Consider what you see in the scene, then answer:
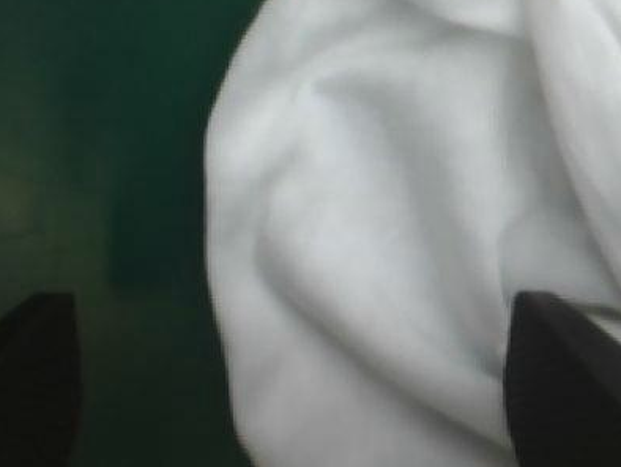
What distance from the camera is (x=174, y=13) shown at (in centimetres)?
12.5

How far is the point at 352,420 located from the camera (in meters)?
0.132

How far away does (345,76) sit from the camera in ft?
0.398

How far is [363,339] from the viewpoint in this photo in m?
0.126

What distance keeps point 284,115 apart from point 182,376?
60mm

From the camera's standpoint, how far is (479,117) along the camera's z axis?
0.121m

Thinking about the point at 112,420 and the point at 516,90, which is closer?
the point at 516,90

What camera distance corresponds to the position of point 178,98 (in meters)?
0.131

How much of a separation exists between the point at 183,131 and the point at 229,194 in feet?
0.055

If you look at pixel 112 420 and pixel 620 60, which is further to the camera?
pixel 112 420

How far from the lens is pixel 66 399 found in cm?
11.6

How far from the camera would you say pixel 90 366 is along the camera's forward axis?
0.506 ft

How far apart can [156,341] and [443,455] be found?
0.056 metres

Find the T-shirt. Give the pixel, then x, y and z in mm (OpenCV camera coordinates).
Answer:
[423,231], at (18, 0, 127)

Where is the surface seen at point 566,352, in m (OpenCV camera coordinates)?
(0.032, 0.015, 0.101)

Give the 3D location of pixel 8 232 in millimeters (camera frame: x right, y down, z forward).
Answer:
(-55, 0, 142)
